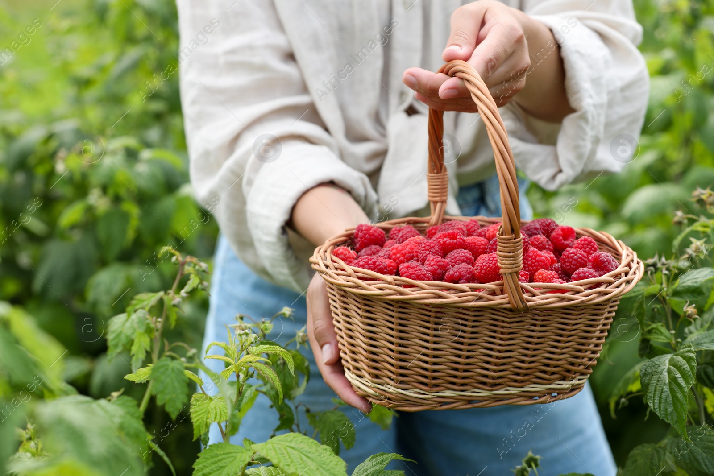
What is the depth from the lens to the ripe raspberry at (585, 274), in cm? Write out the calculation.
Edge pixels: (570, 279), (599, 274)
True size across the view ≈ 2.0 cm
Size in the image = √((599 - 570)² + (279 - 274)²) = 29 px
Focal length ≈ 2360 px
Depth = focal length · true size / size in the image = 2360 · 2.0 / 29 = 162.8 cm
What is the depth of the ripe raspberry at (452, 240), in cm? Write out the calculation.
Edge pixels: (438, 245), (464, 237)
True size across the view ≈ 1.9 cm
Size in the image = √((464 - 438)² + (245 - 237)²) = 27 px
Depth = focal length · true size / size in the image = 2360 · 1.9 / 27 = 166.1 cm
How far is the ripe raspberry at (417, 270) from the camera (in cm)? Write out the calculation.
Edge pixels: (398, 270), (430, 272)
True size across the view ≈ 2.1 cm
Size in the image = √((430 - 398)² + (272 - 270)²) = 32 px
Depth = focal length · true size / size in the image = 2360 · 2.1 / 32 = 154.9 cm
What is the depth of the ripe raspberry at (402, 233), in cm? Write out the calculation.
Edge pixels: (389, 238), (415, 228)
True size across the view ≈ 1.9 cm
Size in the image = √((415 - 389)² + (238 - 228)²) = 28 px
Depth = focal length · true size / size in the image = 2360 · 1.9 / 28 = 160.1 cm
